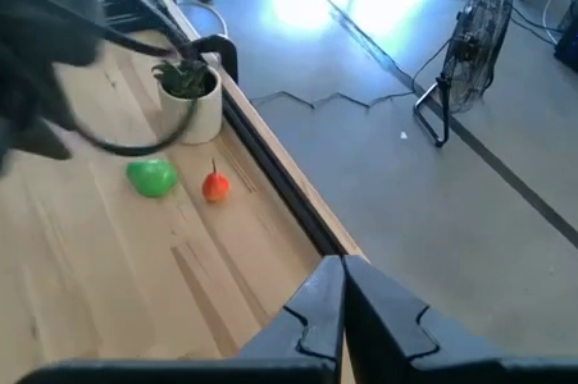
How wide does the hand have to open to take the green fruit near <150, 173> in mm? Return JSON.

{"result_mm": 52}

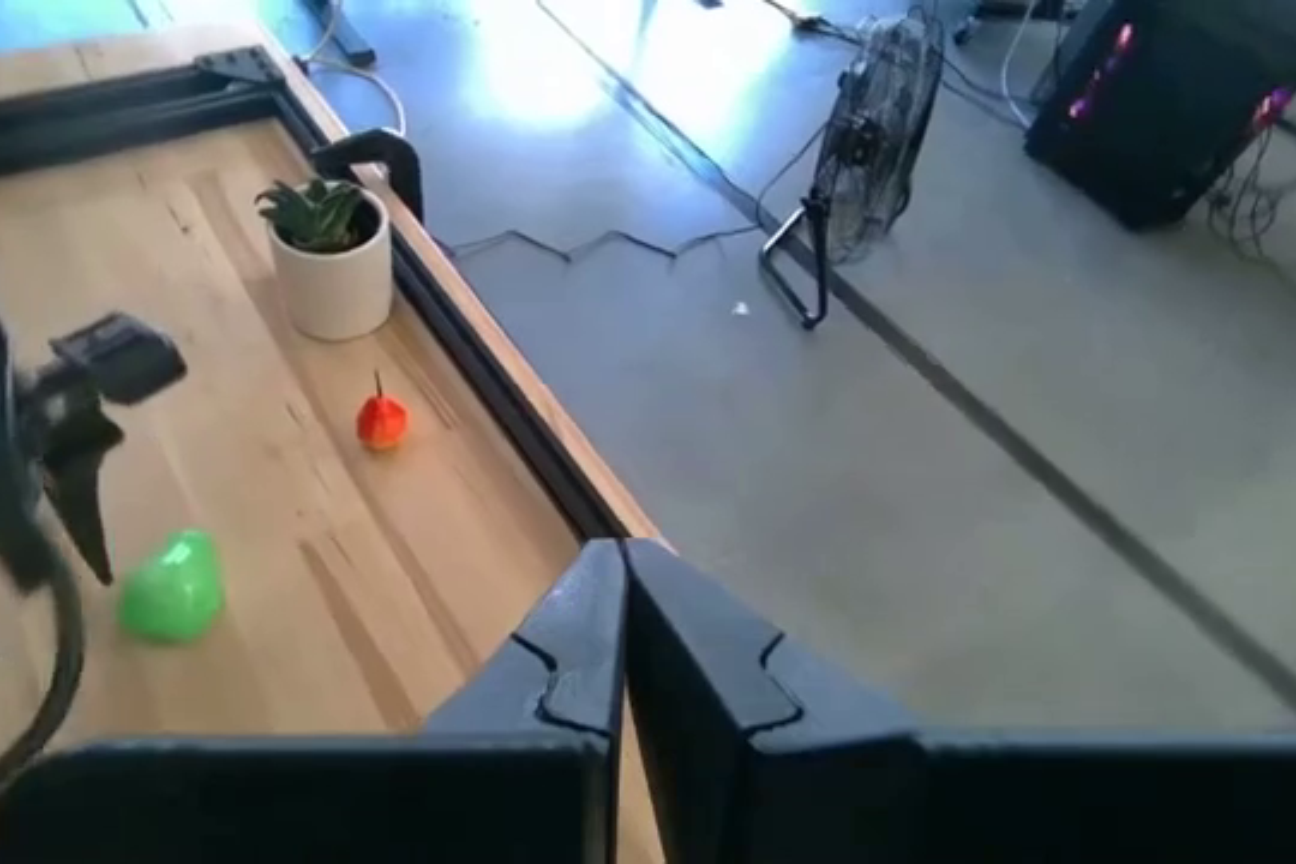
How wide does the hand have to open to take the potted plant near <327, 217> in mm? Return JSON.

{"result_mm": 72}

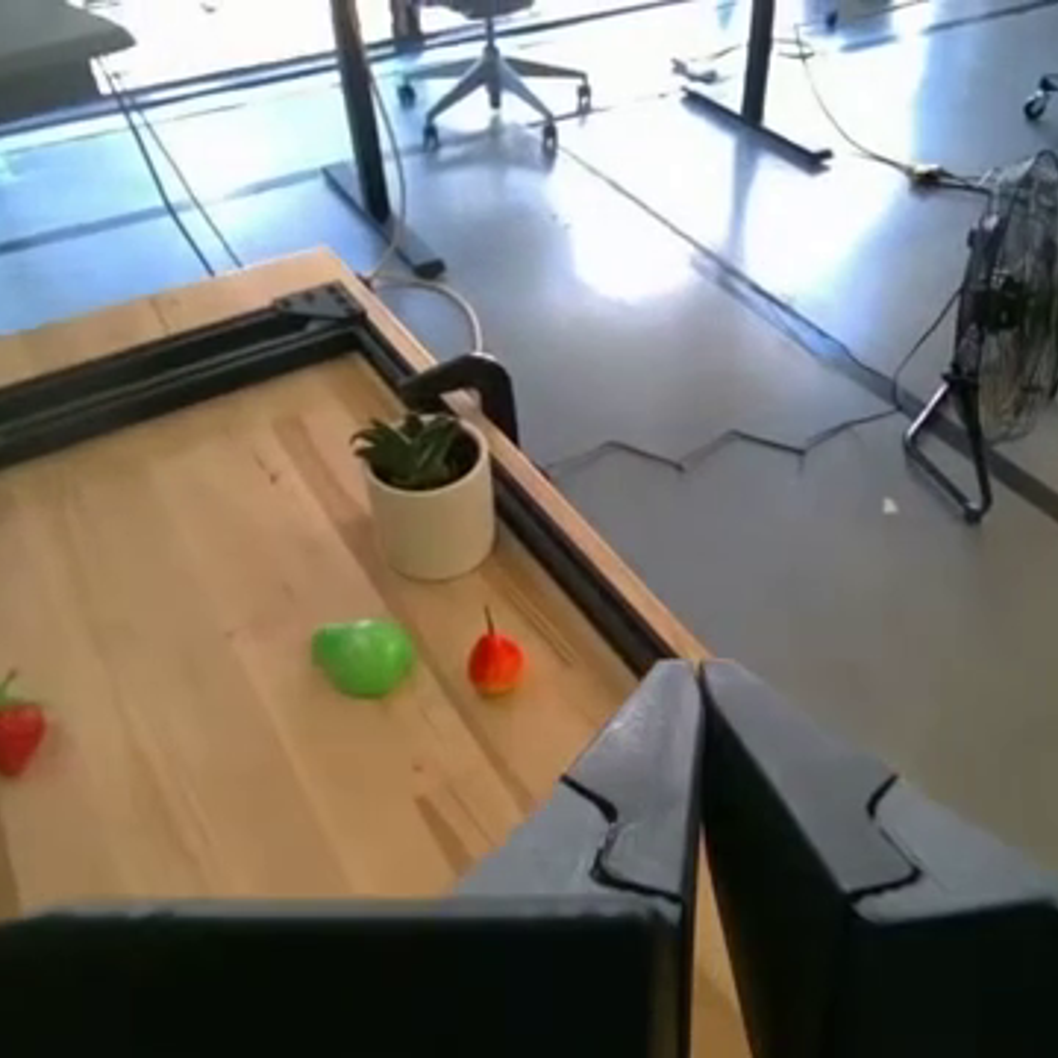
How wide does the hand have to open to take the white potted plant near <427, 454> in mm? Return JSON.

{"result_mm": 72}

